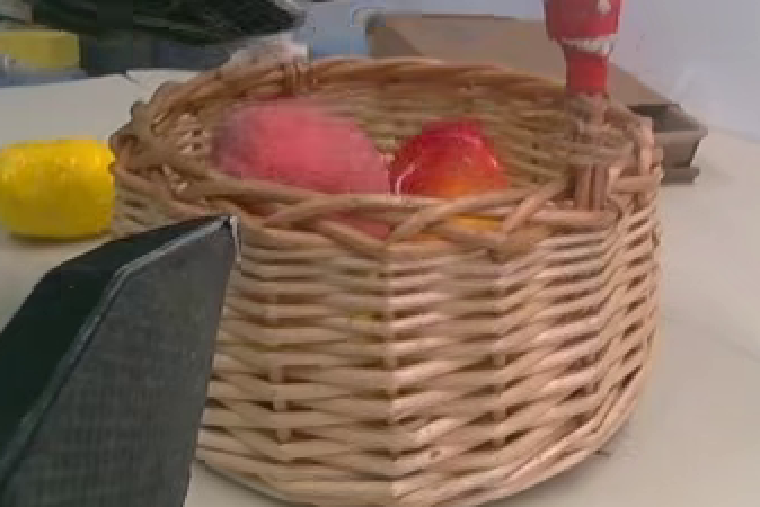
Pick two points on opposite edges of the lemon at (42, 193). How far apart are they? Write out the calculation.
True size ≈ 5.0 cm
Edges: (42, 140), (42, 239)
Size in the image = 239 − 140 = 99 px
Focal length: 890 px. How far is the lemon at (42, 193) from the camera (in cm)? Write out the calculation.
Distance = focal length × true size / size in the image = 890 × 5.0 / 99 = 44.9 cm
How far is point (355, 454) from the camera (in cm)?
26.4
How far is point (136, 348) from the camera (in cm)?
7.3
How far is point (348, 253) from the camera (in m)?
0.247
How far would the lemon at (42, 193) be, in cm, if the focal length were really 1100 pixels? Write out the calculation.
Distance = focal length × true size / size in the image = 1100 × 5.0 / 99 = 55.6 cm
